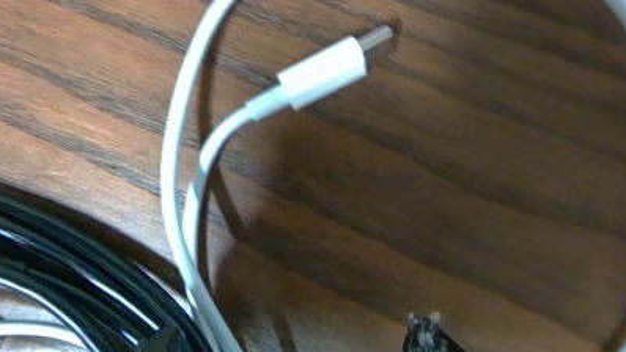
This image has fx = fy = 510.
From the camera, how far is the spot at pixel (371, 95) in cm? Answer: 10.8
Please determine how far apart the spot at pixel (441, 2) and the spot at pixel (431, 112) are. [cm] Answer: 2.3
Camera-to-spot at pixel (47, 244) range in cm? Answer: 10.2
Estimate, in the real 3D scene, the distance from the spot at pixel (356, 137) to the spot at pixel (47, 244). [cm] Answer: 6.8
What's the distance between the spot at pixel (189, 321) and the spot at pixel (371, 95) in cm? Answer: 6.1
What's the z-distance of the spot at pixel (431, 112) from the camera in cm? Answer: 10.9
